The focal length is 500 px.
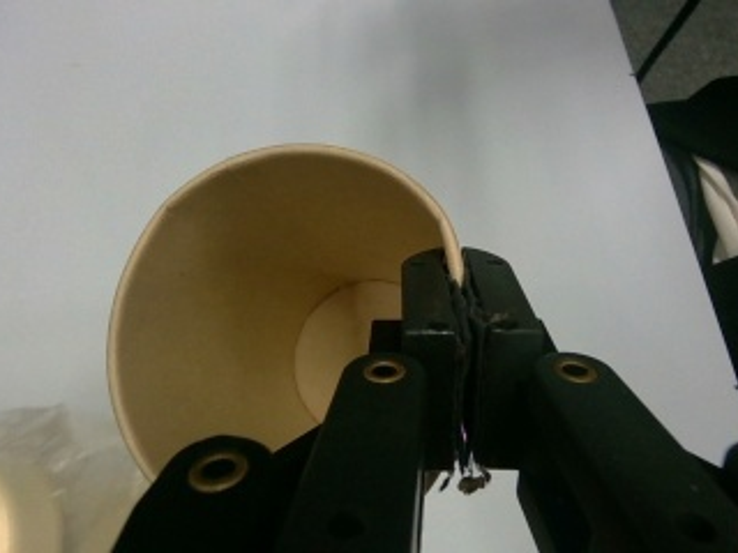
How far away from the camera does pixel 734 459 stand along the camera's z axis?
54 millimetres

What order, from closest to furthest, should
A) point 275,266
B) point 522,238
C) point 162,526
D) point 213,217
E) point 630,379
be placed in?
point 162,526 → point 213,217 → point 275,266 → point 630,379 → point 522,238

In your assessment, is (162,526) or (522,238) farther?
(522,238)

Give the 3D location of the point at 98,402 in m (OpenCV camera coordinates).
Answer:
(-0.160, 0.075, 0.307)

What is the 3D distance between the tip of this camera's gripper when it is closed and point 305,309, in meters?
0.08

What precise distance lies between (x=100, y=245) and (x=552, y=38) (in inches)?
13.20

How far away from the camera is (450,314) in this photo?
0.08 metres

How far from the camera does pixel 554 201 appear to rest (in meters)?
0.29

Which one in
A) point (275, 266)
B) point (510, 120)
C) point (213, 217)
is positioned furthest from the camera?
point (510, 120)

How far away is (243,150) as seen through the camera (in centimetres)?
34.9

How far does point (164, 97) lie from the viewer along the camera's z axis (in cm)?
37.9

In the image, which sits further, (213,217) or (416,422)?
(213,217)

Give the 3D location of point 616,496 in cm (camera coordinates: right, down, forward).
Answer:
(2.5, 2.2, 4.8)

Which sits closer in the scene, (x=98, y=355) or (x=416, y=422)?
(x=416, y=422)

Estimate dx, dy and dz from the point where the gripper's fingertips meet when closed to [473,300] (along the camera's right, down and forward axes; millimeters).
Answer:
(1, -3, -24)

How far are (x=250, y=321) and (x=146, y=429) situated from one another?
0.06 m

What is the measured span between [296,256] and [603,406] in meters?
0.12

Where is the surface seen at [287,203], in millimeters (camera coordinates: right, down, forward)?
(-20, -18, 127)

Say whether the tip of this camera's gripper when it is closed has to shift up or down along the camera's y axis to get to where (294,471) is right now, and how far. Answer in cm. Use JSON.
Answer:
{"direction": "down", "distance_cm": 1.7}

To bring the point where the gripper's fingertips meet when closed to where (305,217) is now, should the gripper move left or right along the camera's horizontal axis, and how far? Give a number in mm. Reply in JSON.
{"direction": "left", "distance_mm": 35}

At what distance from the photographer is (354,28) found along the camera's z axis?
0.37m

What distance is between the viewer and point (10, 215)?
36.9cm

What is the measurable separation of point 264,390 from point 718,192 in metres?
0.31

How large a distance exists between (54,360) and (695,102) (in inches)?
19.04

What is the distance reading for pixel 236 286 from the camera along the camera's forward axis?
0.14 meters

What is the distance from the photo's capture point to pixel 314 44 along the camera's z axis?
1.209 feet

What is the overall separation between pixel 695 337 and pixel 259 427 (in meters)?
0.23
